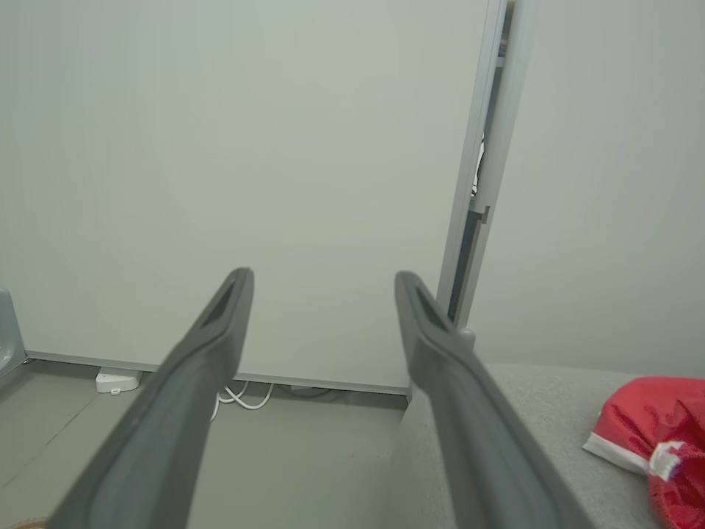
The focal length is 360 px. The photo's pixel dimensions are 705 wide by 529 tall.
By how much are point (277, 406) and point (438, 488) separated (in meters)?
0.573

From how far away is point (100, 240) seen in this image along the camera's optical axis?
2.300 feet

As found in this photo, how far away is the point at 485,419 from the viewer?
0.065m

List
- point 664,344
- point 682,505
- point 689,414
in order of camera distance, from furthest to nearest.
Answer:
point 664,344
point 689,414
point 682,505

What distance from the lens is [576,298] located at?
746 millimetres

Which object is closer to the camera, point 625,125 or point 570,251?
point 625,125

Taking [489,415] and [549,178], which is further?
[549,178]

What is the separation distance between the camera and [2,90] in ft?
1.963

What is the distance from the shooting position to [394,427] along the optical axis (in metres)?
0.813

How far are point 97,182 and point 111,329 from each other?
0.332 meters

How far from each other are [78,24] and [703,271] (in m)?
1.249

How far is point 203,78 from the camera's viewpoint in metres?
0.601

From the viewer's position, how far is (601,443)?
31.7 cm

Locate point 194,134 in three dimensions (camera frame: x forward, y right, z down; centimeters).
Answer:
(63.3, -28.7, -23.8)

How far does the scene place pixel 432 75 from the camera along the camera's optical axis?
0.604m

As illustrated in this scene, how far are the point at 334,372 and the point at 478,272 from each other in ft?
1.236

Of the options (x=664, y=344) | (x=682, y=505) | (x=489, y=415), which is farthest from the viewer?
(x=664, y=344)

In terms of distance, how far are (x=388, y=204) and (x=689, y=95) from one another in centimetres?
53.5

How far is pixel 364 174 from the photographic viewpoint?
661 mm

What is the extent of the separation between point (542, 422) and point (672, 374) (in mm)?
682

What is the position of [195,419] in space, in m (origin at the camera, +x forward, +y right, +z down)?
(0.069, -0.031, 0.030)

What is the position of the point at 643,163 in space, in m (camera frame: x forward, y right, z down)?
(0.650, 0.512, -0.178)
